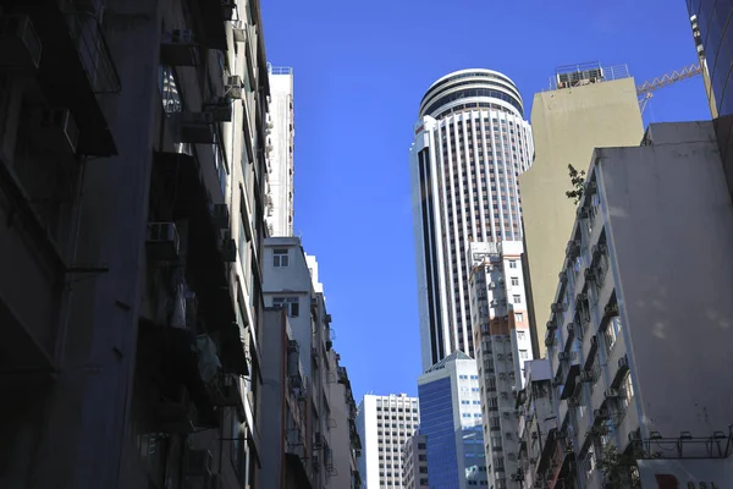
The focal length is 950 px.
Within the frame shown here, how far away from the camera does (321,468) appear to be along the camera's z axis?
51.4 metres

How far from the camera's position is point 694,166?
119 ft

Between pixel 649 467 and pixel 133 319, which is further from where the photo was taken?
pixel 649 467

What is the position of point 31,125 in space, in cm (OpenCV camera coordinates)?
(-422, -150, 1199)

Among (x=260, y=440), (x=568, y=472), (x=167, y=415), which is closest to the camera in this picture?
(x=167, y=415)

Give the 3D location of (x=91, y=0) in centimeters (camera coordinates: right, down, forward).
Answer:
(-415, -367, 1435)

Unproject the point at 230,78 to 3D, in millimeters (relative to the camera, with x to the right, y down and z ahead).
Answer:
(-3691, -4485, 25797)

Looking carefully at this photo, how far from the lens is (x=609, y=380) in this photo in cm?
3716

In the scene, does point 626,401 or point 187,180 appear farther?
point 626,401

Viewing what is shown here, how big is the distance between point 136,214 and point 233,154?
515 inches

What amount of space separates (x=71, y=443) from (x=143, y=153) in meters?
4.59

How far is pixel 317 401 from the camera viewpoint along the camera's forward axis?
52.3m

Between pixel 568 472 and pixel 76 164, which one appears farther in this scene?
pixel 568 472

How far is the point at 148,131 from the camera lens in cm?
1473

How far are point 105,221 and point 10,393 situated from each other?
2843mm

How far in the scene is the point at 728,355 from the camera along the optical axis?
32.6 meters

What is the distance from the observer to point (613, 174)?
120 feet

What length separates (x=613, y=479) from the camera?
33.8m

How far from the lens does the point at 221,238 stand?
69.3ft

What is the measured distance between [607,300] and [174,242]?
25.1m

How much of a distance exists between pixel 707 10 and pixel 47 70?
26804mm

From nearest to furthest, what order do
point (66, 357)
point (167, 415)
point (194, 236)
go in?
1. point (66, 357)
2. point (167, 415)
3. point (194, 236)

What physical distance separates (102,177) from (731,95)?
24.0 metres
